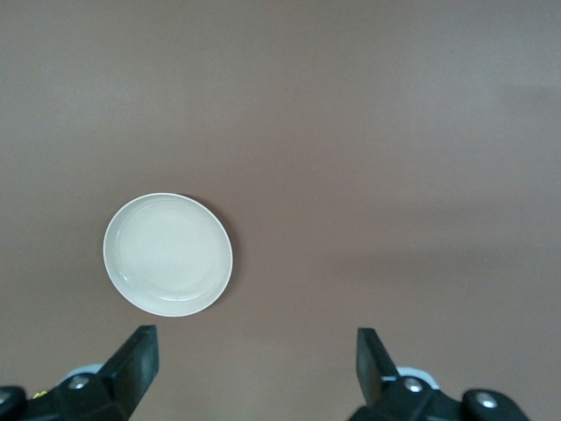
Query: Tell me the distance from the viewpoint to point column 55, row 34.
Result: The camera's distance to point column 55, row 34 comes out to 47.3 cm.
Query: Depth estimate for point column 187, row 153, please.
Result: The camera's distance to point column 187, row 153 comes out to 50.5 cm.
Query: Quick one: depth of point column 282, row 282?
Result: Looking through the camera, point column 282, row 282 is about 54.5 cm away.
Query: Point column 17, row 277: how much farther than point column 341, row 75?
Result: Point column 17, row 277 sits deeper in the scene than point column 341, row 75, by 7.5 cm.
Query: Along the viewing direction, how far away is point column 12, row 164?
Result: The camera sees point column 12, row 164 at a depth of 51.2 cm.
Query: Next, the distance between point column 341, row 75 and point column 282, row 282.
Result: Straight-line distance, point column 341, row 75 to point column 282, row 282: 32.4 cm.
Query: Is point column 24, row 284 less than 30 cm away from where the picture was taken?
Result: No.
